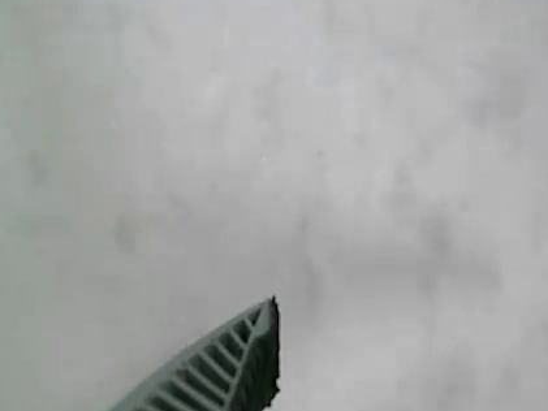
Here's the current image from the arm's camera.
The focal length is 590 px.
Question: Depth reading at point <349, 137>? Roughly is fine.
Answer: approximately 156 mm

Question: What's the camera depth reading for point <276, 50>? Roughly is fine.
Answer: approximately 161 mm

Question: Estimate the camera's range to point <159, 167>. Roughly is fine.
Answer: approximately 165 mm

